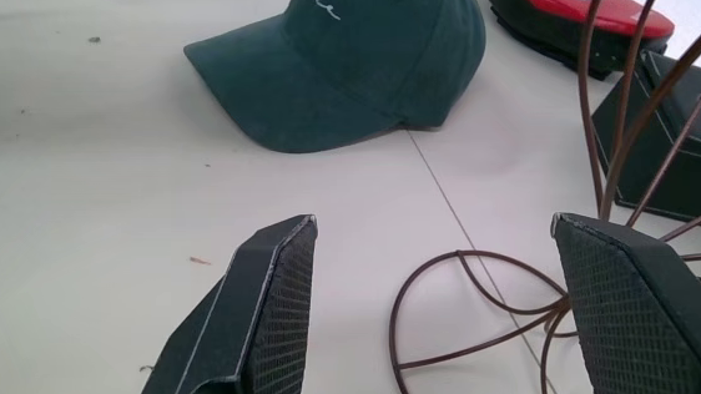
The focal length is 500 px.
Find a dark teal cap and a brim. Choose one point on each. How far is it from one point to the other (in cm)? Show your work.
Dark teal cap: pixel (374, 49), depth ≈ 36.7 cm
Brim: pixel (277, 99), depth ≈ 36.7 cm
Difference in the image plane ≈ 8.1 cm
Depth difference = 36.7 - 36.7 = 0.0 cm
Straight-line distance = sqrt(difference in the image plane^2 + depth difference^2) = sqrt(8.1^2 + 0.0^2) = 8.1 cm
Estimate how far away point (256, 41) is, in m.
0.384
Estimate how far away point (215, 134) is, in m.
0.363
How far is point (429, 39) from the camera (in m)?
0.380
